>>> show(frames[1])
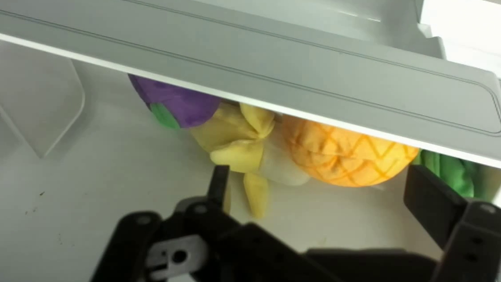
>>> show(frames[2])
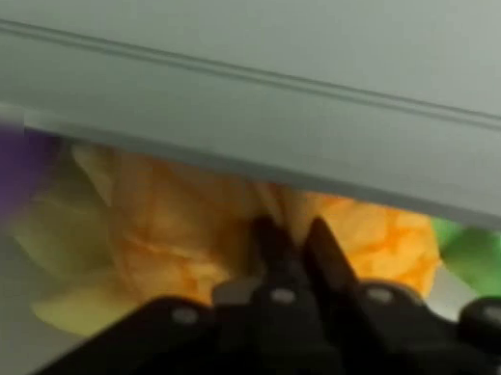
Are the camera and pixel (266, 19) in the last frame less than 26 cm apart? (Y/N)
Y

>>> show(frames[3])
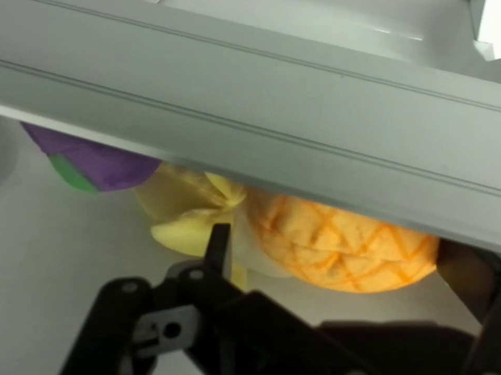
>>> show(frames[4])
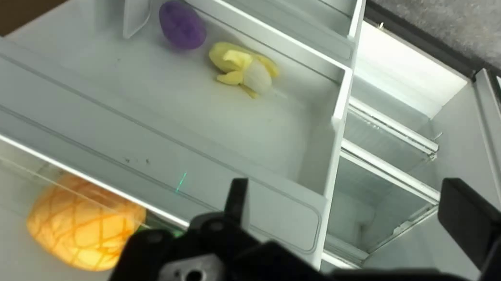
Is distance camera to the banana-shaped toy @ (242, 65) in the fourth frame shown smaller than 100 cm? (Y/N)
Y

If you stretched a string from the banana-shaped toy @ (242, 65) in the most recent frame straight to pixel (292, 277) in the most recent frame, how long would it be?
Pixel (292, 277) in the most recent frame lies at a distance from the banana-shaped toy @ (242, 65) in the most recent frame of about 56.3 cm.

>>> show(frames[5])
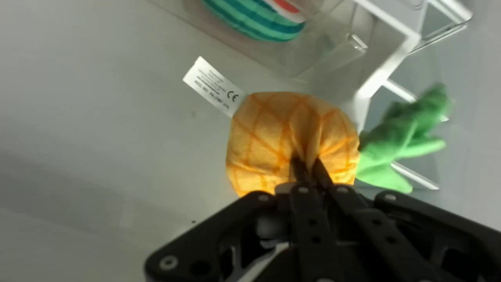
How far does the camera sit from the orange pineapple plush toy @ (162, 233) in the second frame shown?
The camera is separated from the orange pineapple plush toy @ (162, 233) in the second frame shown by 16.6 cm.

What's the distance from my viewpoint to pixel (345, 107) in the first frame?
By my estimate, pixel (345, 107) in the first frame is 19.8 cm from the camera.

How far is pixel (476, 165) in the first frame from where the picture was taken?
The distance between the camera and pixel (476, 165) in the first frame comes out to 20.6 cm.

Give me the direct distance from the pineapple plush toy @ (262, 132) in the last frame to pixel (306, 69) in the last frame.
Taking depth into account, the pineapple plush toy @ (262, 132) in the last frame and pixel (306, 69) in the last frame are 17.3 cm apart.

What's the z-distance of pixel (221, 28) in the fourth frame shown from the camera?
The scene depth at pixel (221, 28) in the fourth frame shown is 65.5 cm.

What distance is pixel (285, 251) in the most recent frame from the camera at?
The distance from the camera to pixel (285, 251) in the most recent frame is 9.4 cm.

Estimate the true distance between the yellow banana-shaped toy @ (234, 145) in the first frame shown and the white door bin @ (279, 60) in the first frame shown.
The real-world distance between the yellow banana-shaped toy @ (234, 145) in the first frame shown and the white door bin @ (279, 60) in the first frame shown is approximately 9.9 cm.

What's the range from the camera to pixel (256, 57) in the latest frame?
By my estimate, pixel (256, 57) in the latest frame is 32.2 cm from the camera.

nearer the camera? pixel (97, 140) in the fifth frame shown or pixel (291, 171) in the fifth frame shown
Between pixel (97, 140) in the fifth frame shown and pixel (291, 171) in the fifth frame shown, the one closer to the camera is pixel (291, 171) in the fifth frame shown.

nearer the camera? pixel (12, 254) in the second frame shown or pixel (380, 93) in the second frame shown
From the camera's viewpoint, the closer of pixel (12, 254) in the second frame shown and pixel (380, 93) in the second frame shown is pixel (380, 93) in the second frame shown.

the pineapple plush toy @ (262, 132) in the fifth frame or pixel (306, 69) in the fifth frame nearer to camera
Comparing the pineapple plush toy @ (262, 132) in the fifth frame and pixel (306, 69) in the fifth frame, the smaller distance from the camera belongs to the pineapple plush toy @ (262, 132) in the fifth frame.

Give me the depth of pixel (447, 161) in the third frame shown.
From the lens, pixel (447, 161) in the third frame shown is about 13.7 cm away.

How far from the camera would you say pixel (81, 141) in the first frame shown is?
The z-distance from the camera to pixel (81, 141) in the first frame shown is 35.5 cm.

